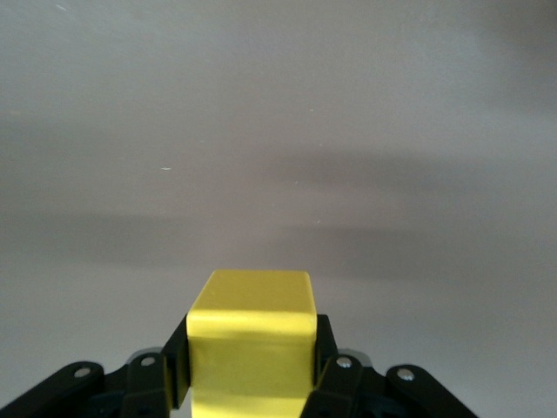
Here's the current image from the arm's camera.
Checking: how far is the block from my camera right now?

13.3 cm

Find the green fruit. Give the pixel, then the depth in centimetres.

not found

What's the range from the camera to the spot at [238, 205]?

32.5 cm

